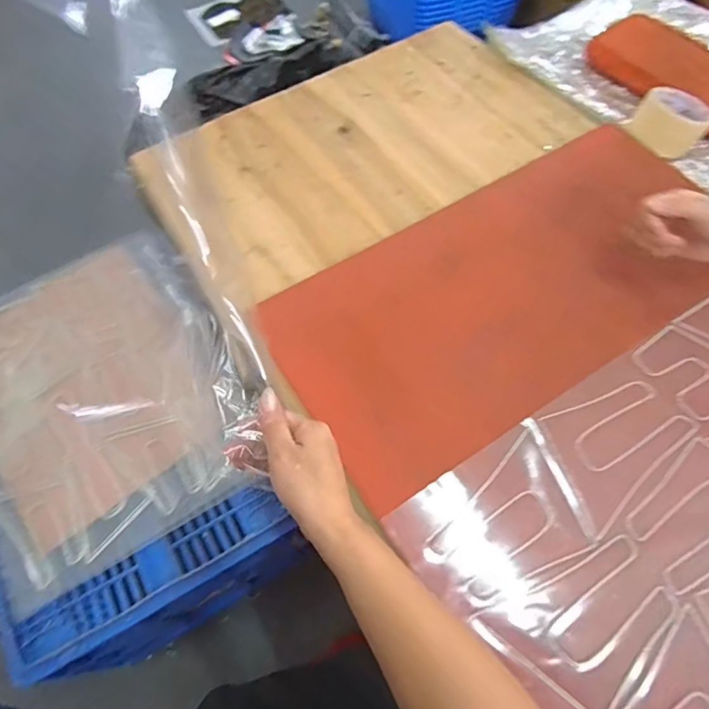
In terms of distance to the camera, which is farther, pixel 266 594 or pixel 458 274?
pixel 266 594

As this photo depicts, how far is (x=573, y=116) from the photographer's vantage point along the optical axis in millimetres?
770

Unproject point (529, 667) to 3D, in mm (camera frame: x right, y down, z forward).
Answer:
(146, 264, 421)

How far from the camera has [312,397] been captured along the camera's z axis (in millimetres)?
601

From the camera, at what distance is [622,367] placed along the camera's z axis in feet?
1.827

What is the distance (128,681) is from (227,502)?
1.776 feet

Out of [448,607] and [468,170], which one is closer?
[448,607]

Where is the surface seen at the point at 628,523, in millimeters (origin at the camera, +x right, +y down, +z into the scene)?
(256, 160, 481)

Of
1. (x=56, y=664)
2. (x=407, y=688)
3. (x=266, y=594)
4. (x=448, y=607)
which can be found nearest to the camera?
(x=407, y=688)

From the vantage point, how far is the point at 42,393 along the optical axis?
827 mm

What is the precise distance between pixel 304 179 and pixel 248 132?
12.7cm

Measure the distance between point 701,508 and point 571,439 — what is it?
0.126 metres

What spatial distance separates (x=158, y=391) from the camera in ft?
2.707

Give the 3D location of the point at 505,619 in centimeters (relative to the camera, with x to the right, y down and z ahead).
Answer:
(13.0, 23.1, 43.7)

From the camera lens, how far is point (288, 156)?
0.722 m

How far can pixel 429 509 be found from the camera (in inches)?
19.00

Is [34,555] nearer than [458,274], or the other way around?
[458,274]

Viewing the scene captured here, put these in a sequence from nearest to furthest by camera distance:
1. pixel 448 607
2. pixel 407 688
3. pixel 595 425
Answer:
pixel 407 688, pixel 448 607, pixel 595 425

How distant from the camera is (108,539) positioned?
0.728m

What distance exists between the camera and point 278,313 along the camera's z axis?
578 millimetres

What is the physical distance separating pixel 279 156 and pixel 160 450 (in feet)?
1.610

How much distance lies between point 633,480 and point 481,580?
18.3 centimetres

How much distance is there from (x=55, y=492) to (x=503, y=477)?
0.671 m
